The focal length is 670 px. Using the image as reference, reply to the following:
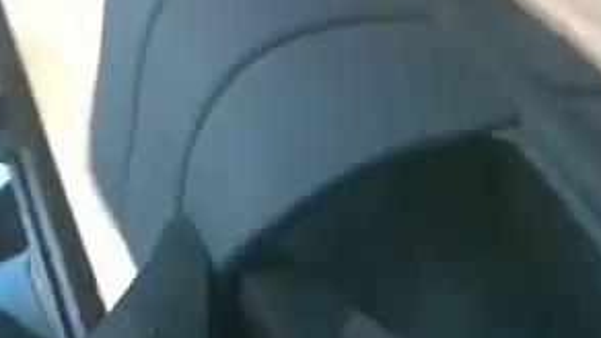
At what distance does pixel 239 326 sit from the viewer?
0.086 metres

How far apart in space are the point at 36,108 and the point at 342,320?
0.282 meters

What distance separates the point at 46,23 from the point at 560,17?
253mm

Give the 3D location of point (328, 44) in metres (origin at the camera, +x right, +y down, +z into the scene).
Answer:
(0.004, -0.019, 0.102)

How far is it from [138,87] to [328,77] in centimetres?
4.5

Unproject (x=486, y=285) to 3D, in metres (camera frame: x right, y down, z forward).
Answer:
(0.028, 0.018, 0.113)

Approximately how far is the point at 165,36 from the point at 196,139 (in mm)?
25

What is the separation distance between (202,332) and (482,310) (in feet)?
0.197

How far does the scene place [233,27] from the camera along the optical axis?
107 mm

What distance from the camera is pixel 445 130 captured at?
94 millimetres

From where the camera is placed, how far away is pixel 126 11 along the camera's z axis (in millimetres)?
133

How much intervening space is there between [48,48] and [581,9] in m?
0.248

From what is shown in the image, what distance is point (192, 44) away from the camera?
112 mm

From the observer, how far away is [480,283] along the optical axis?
113mm

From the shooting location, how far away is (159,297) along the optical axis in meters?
0.072

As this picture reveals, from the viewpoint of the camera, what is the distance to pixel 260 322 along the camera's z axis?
0.076m

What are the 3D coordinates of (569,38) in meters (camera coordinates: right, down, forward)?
(0.059, -0.030, 0.163)

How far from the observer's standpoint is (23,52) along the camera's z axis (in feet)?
1.099
